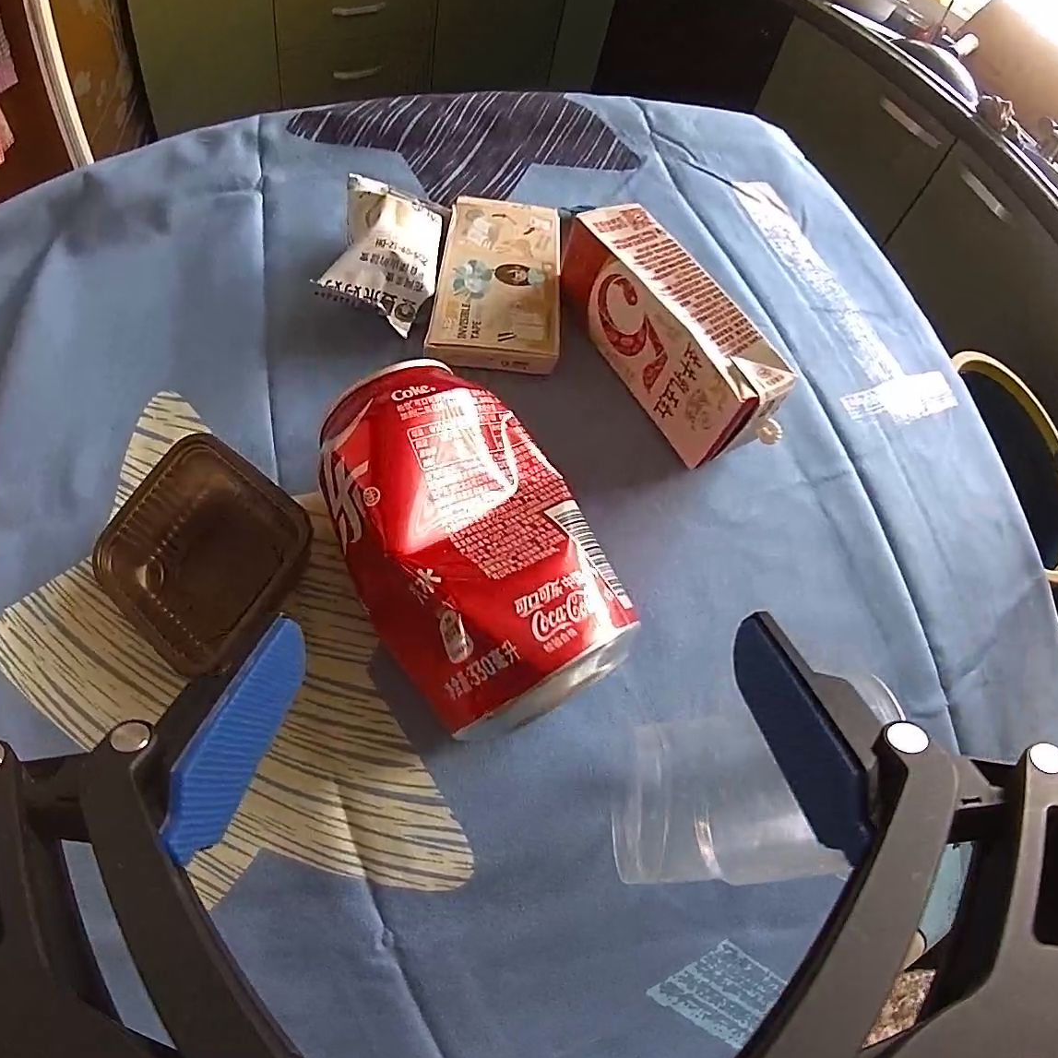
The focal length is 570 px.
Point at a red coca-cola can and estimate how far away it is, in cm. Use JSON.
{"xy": [484, 581], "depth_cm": 14.6}
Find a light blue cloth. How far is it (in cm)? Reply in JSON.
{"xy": [156, 269], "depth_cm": 25.1}
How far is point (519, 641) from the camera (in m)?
0.136
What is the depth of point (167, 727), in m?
0.069
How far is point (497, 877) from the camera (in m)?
0.157
